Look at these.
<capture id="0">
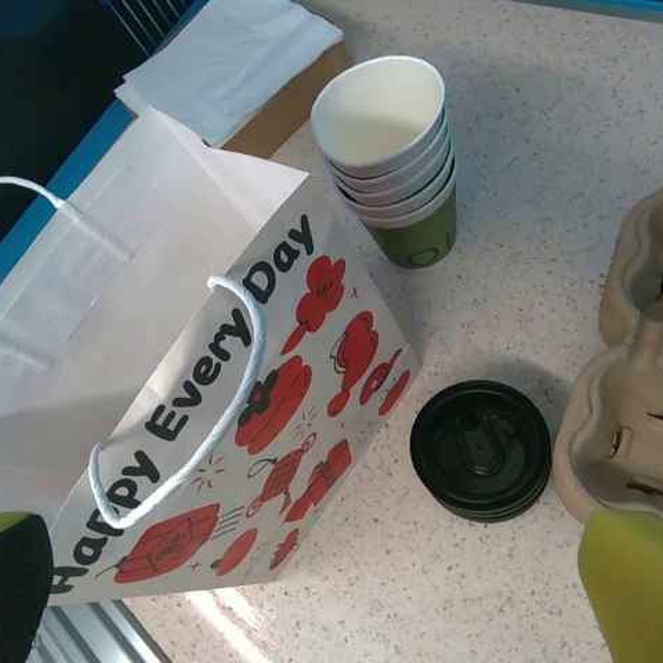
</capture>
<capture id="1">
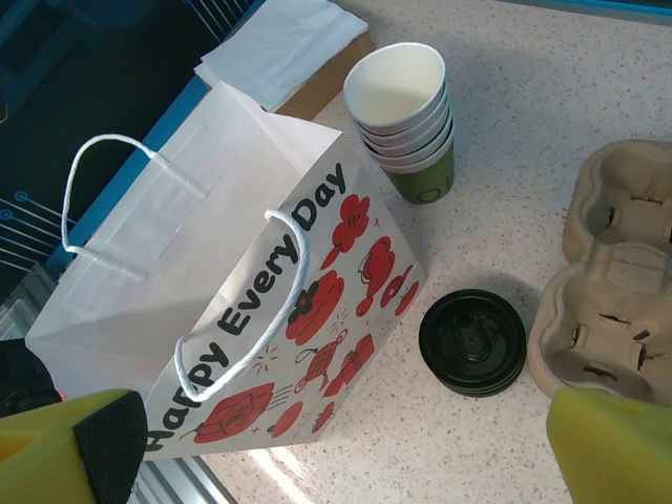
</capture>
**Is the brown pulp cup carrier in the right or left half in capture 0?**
right

